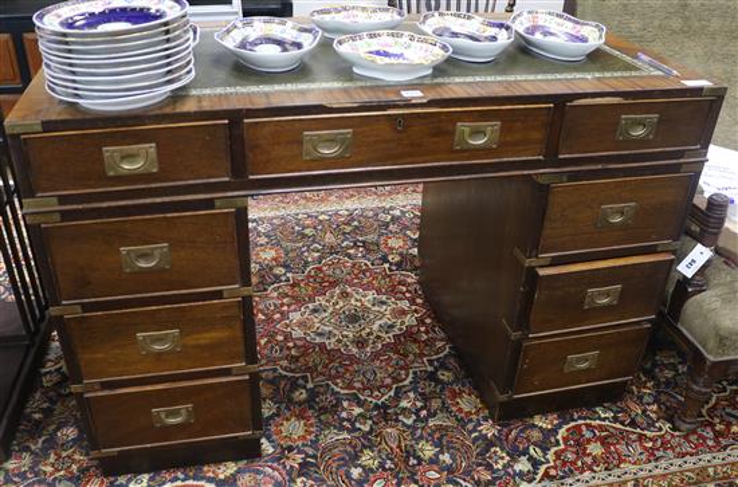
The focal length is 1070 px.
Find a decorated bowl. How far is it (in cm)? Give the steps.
Pixel: (392, 54)
Edge pixels: (336, 50), (447, 57)
Apparent size = sqrt((447 - 336)^2 + (57 - 50)^2) = 111 px
True size: about 19.7 cm
Depth = focal length * true size / apparent size = 1070 * 19.7 / 111 = 189.9 cm
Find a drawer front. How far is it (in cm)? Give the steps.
Pixel: (395, 140)
Edge pixels: (247, 148), (548, 129)
Apparent size = sqrt((548 - 247)^2 + (148 - 129)^2) = 302 px
True size: about 50.3 cm
Depth = focal length * true size / apparent size = 1070 * 50.3 / 302 = 178.2 cm
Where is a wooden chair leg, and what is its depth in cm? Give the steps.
Pixel: (697, 392)
Edge pixels: (682, 429), (709, 361)
Apparent size = sqrt((709 - 682)^2 + (429 - 361)^2) = 73 px
True size: about 14.4 cm
Depth = focal length * true size / apparent size = 1070 * 14.4 / 73 = 211.1 cm
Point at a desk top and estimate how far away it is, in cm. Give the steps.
Pixel: (354, 89)
Edge pixels: (16, 105), (719, 89)
Apparent size = sqrt((719 - 16)^2 + (105 - 89)^2) = 703 px
True size: about 120.0 cm
Depth = focal length * true size / apparent size = 1070 * 120.0 / 703 = 182.6 cm
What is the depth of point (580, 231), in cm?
197.1
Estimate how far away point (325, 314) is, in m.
2.508
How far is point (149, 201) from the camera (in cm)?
174.3
